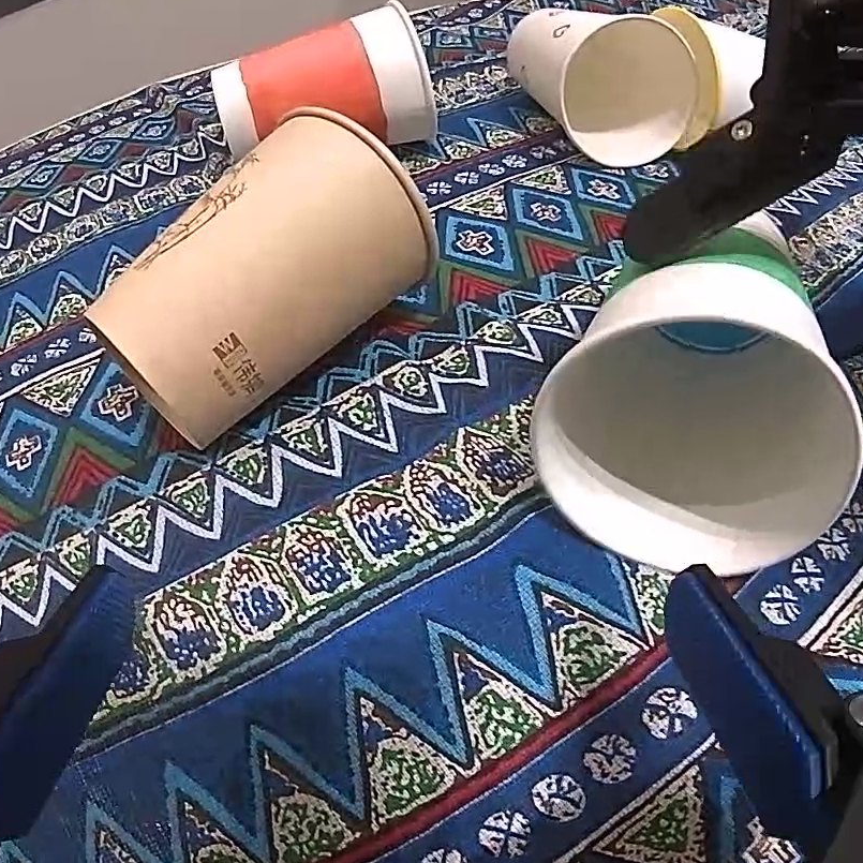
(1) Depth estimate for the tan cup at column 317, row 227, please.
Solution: around 16.5 centimeters
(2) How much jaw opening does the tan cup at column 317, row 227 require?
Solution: around 5.4 centimeters
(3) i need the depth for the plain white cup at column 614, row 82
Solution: around 26.7 centimeters
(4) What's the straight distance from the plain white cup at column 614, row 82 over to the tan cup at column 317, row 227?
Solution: around 18.6 centimeters
